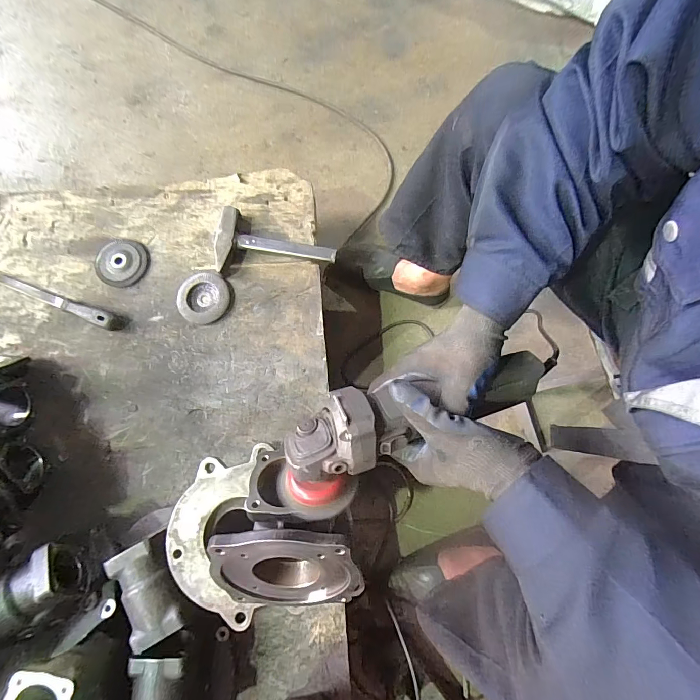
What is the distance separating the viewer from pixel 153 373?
65.2 centimetres

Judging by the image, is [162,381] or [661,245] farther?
[162,381]

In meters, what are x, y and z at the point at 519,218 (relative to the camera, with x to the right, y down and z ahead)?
(0.154, -0.120, 0.341)

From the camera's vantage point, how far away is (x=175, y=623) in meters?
0.478

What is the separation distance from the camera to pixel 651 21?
0.236 metres

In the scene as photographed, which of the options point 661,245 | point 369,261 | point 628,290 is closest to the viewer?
point 661,245

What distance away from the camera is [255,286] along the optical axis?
2.248ft

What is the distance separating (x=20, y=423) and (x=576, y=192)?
83.2 cm

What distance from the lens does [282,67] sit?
3.270 feet

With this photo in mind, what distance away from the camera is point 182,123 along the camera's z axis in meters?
0.958

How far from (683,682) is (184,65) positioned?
4.672 ft

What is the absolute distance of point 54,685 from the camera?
425 millimetres

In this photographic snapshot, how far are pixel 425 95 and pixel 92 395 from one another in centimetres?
105.8

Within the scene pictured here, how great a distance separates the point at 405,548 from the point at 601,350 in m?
0.496

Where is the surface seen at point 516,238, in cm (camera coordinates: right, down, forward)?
(15.0, -10.1, 33.7)

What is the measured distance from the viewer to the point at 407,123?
95.1 centimetres

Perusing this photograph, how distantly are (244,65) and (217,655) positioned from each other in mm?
1329

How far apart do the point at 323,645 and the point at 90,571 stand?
0.369 m

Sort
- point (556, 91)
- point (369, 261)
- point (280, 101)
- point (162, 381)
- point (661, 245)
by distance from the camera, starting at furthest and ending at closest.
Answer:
point (280, 101)
point (369, 261)
point (162, 381)
point (556, 91)
point (661, 245)

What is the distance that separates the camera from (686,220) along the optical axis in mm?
249

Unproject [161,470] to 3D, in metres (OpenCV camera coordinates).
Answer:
(-0.321, 0.206, 0.616)

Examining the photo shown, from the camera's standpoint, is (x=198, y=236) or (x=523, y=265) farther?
(x=198, y=236)
